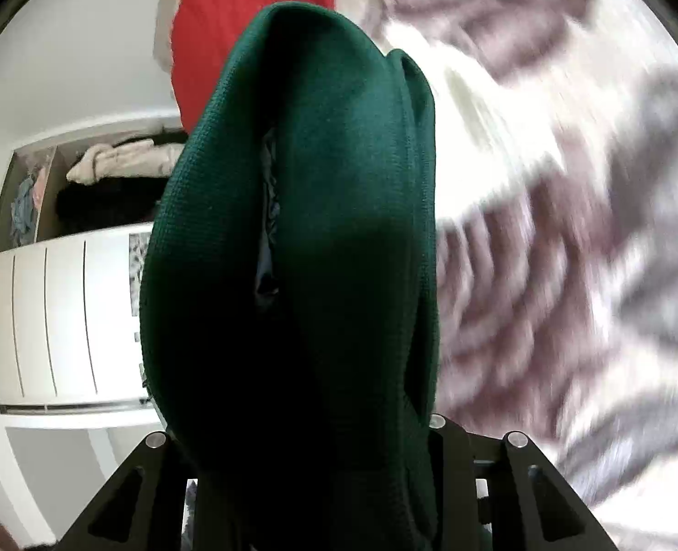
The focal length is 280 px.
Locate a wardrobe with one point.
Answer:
(62,318)

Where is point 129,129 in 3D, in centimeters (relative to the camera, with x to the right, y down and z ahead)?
(-145.4, -104.3, 139.7)

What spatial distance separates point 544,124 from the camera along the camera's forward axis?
7.41 inches

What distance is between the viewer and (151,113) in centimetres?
141.0

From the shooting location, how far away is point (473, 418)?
1.016 feet

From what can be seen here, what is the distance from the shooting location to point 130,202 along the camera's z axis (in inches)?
56.80

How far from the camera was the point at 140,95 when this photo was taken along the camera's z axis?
1.225 m

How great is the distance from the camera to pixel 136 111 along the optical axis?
1325mm

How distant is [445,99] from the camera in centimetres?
27.5

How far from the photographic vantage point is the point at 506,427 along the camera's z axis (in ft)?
0.872

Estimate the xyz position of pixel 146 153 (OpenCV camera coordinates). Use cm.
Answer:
(-121.7, -78.7, 138.9)
